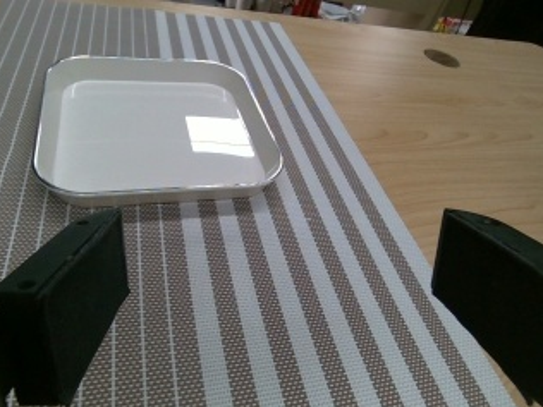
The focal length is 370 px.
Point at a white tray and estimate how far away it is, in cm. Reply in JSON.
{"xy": [155, 134], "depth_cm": 26.9}
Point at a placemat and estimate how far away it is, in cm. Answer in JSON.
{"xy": [280, 316], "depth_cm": 19.1}
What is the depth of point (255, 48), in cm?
39.5
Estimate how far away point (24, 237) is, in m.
0.194
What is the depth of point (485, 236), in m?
0.078
